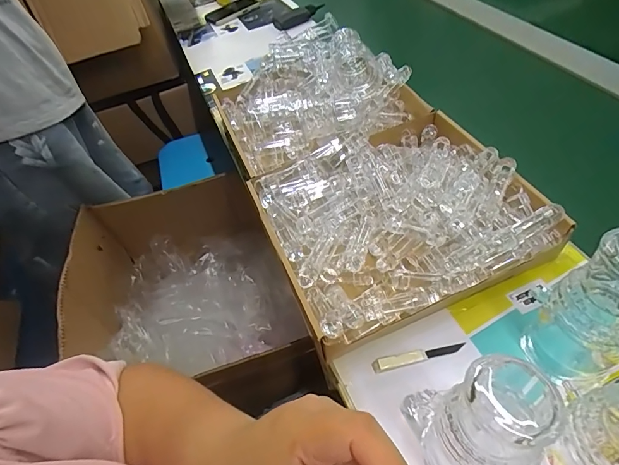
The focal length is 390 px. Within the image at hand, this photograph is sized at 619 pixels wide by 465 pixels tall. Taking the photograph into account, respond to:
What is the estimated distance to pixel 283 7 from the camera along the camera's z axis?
104.0cm

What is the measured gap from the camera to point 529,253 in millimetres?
426

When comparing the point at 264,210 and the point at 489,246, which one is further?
the point at 264,210

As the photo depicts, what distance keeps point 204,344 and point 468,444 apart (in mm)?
589

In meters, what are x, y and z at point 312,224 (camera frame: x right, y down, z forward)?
(0.004, -0.010, 0.489)

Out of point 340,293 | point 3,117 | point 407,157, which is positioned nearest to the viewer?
point 340,293

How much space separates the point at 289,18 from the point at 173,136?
1.646 feet

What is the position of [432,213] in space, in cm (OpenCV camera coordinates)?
(15.5, -2.3, 49.4)

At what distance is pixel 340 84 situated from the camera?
2.261 feet

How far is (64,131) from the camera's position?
716mm

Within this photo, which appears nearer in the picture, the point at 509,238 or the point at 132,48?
the point at 509,238

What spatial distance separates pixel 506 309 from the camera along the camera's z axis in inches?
17.58

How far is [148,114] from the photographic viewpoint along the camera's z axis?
1.158 meters

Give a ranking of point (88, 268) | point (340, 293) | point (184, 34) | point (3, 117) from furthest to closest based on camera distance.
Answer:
point (184, 34) → point (88, 268) → point (3, 117) → point (340, 293)

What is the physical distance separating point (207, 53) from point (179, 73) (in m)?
0.134

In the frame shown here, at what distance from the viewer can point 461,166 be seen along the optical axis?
506 millimetres

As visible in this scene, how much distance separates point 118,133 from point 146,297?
532 millimetres

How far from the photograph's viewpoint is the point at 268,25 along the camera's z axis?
41.18 inches

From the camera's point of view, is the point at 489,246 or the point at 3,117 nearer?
the point at 489,246

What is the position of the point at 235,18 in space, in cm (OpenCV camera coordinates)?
(-20.5, -59.8, 109.5)

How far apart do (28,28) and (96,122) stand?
22.3 cm

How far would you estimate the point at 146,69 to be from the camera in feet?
3.505

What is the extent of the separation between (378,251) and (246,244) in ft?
1.941
